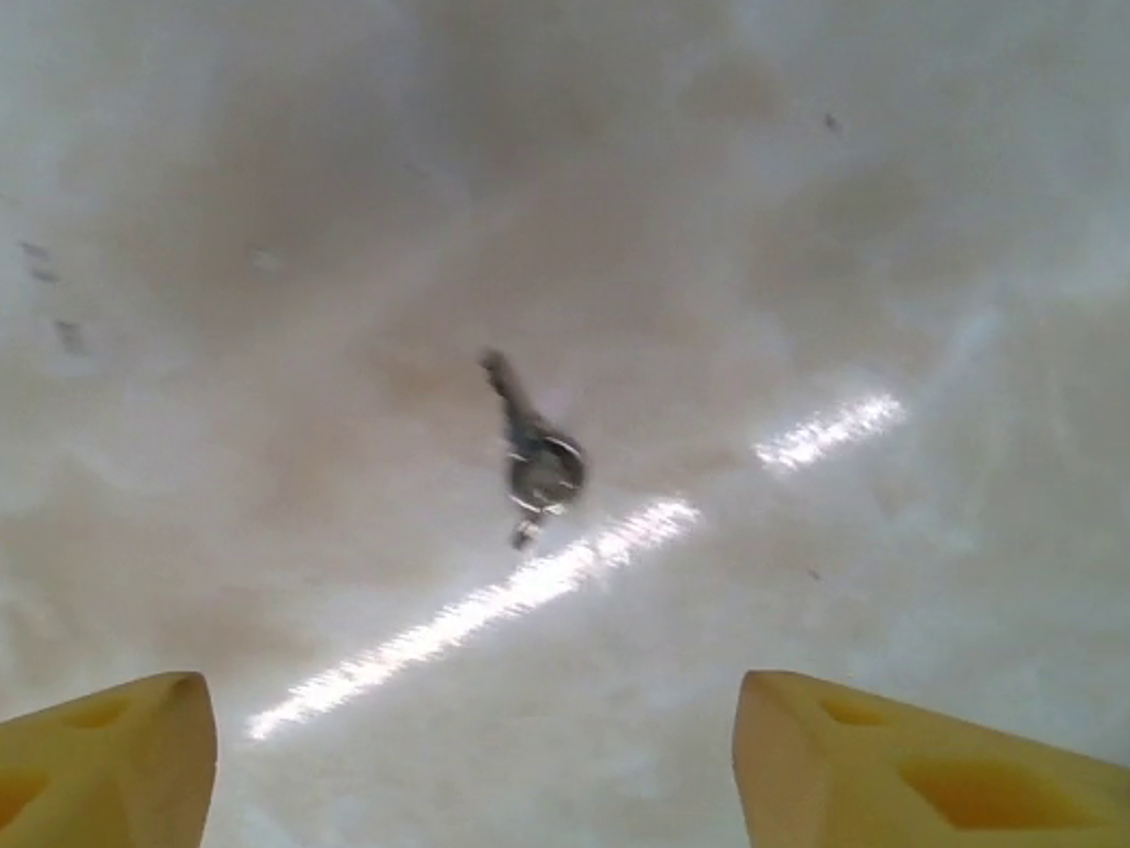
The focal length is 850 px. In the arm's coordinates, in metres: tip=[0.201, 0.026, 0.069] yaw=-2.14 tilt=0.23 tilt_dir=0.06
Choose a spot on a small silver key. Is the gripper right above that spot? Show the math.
Small silver key: pixel (534, 455)
Going straight down, the gripper lands at: (518, 501)
Error right in the picture ≈ 0.004 m
Error up in the picture ≈ 0.009 m
Picture right, in the arm's axes = (cos(yaw), sin(yaw)) = (cos(-2.14), sin(-2.14)) = (-0.539, -0.842)
Picture up, in the arm's axes = (-sin(yaw), cos(yaw)) = (0.842, -0.539)
Move = error right · picture right + error up · picture up = 0.004 · (-0.539, -0.842) + 0.009 · (0.842, -0.539) = (0.005, -0.008) m
New position = tip + move = (0.201, 0.026) + (0.005, -0.008) = (0.206, 0.018) m
Length of the move = √(0.005² + (-0.008)²) = 0.009 m
Lined up (within 0.02 m)? 0.009 < 0.02, so yes
